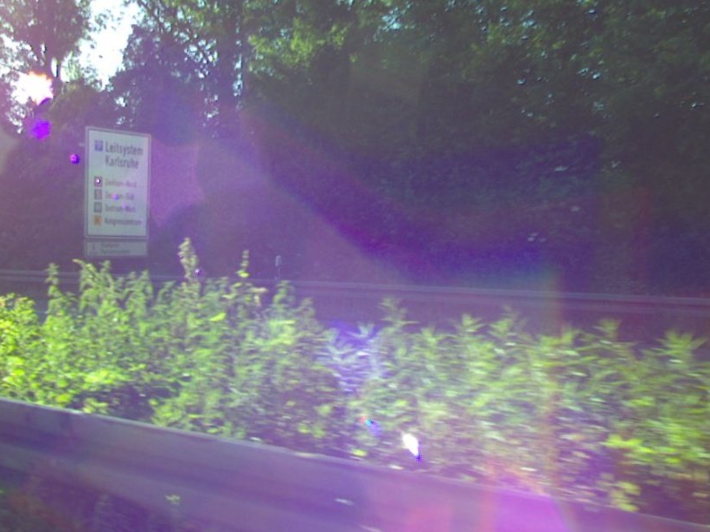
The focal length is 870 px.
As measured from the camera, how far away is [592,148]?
20082 mm

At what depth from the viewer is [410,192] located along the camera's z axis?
2059cm

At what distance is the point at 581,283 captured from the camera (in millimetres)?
19616

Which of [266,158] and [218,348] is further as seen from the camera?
[266,158]

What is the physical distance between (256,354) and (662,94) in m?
10.3

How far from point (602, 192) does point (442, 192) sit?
3330 millimetres

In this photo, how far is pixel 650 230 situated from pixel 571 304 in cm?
456

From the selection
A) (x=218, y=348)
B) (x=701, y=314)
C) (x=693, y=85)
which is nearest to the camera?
(x=218, y=348)

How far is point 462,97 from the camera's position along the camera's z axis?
22.3m

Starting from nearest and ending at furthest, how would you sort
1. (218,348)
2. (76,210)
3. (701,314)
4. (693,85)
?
(218,348), (701,314), (693,85), (76,210)

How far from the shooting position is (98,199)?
75.5 feet

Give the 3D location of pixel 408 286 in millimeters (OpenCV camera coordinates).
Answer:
(972, 393, 18100)

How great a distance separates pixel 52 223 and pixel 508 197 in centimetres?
1381

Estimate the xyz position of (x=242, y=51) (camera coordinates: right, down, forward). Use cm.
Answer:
(-382, -713, 2948)

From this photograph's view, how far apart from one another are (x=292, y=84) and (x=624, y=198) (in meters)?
8.55

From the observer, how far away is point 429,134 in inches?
848

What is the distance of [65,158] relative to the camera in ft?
83.5

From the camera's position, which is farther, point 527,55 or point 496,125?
point 527,55

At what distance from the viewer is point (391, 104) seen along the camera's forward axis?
23.3 meters

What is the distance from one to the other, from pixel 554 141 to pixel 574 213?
72.2 inches

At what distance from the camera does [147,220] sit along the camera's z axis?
2455 cm

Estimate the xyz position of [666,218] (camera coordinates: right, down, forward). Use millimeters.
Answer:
(6428, -1033, 20548)

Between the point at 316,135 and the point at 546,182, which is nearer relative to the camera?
the point at 546,182
